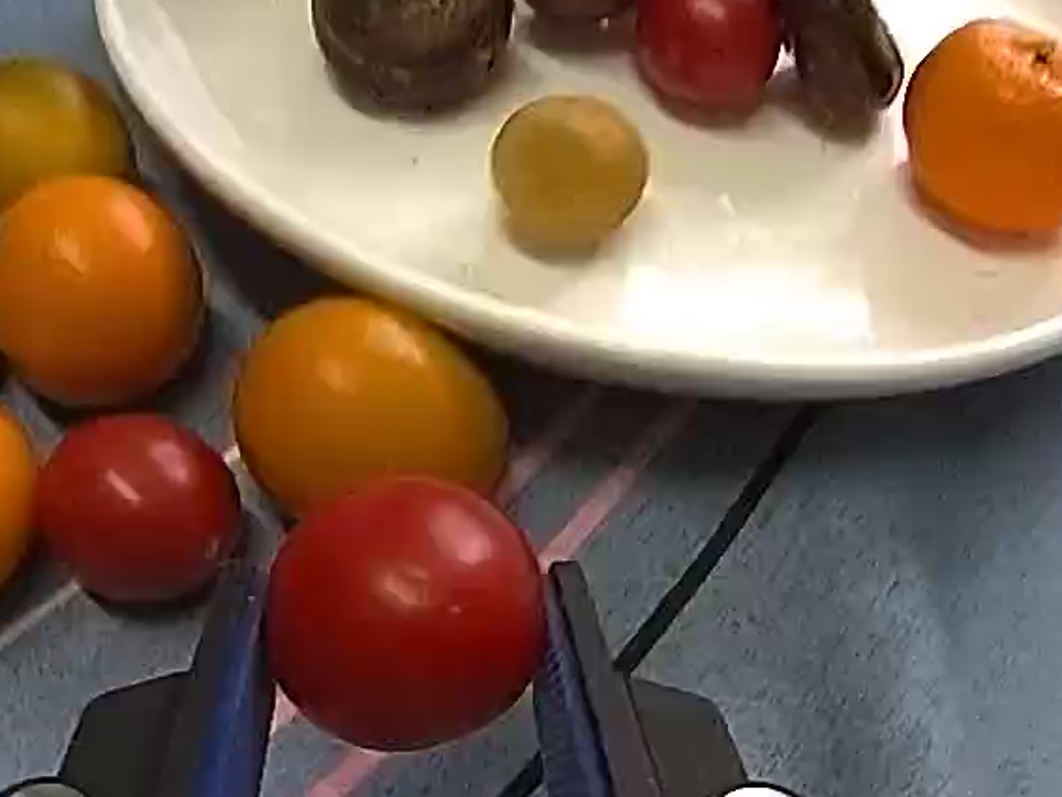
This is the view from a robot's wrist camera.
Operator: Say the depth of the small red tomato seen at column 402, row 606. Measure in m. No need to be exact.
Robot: 0.11
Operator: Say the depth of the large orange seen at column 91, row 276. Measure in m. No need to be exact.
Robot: 0.18
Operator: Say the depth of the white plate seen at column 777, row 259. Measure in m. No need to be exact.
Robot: 0.21
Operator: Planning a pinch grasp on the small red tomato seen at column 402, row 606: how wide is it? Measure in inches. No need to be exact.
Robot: 1
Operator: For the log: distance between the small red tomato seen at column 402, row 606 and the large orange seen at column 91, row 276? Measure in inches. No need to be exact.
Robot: 4
